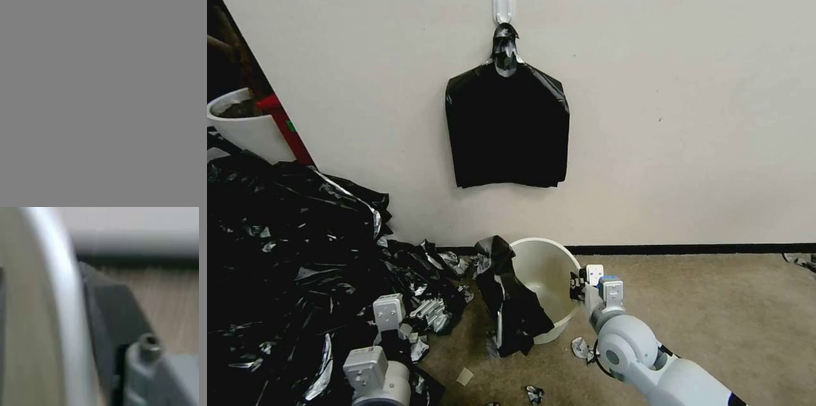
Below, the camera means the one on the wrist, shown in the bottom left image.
Operator: I want to know how far pixel (83, 222) is from the camera.
A: 434mm
B: 652mm
C: 289mm
Robot: A: 434mm
Operator: What's the z-distance of pixel (129, 251) from the camera?
A: 477mm
B: 826mm
Robot: A: 477mm
Operator: Could you tell me how far apart pixel (77, 215) and pixel (185, 340) really are?
A: 203mm
B: 66mm
C: 38mm
D: 115mm
Robot: A: 203mm
Operator: I'd like the distance from the camera to pixel (77, 215).
A: 2617mm
B: 425mm
C: 1428mm
D: 779mm
Robot: B: 425mm
